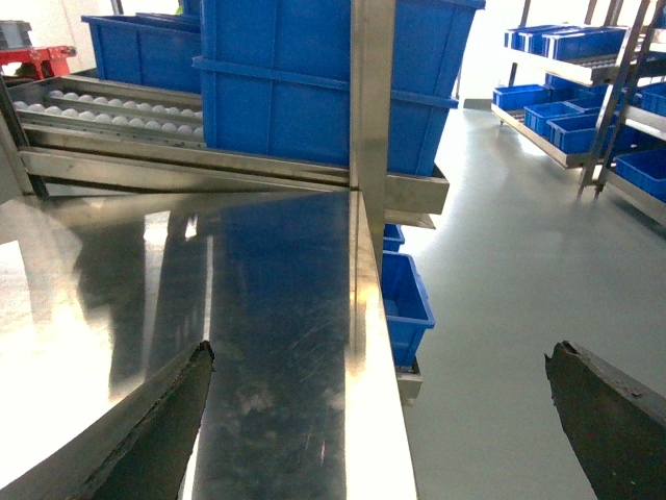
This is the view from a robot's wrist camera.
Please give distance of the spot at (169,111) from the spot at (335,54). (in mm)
around 555 mm

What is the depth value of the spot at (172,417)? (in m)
around 0.078 m

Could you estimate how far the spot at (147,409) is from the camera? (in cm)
around 7.3 cm

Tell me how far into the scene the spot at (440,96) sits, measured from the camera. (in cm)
around 74.8 cm

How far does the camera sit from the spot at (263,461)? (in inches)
around 11.7 in

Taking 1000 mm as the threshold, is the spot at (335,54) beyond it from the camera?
no

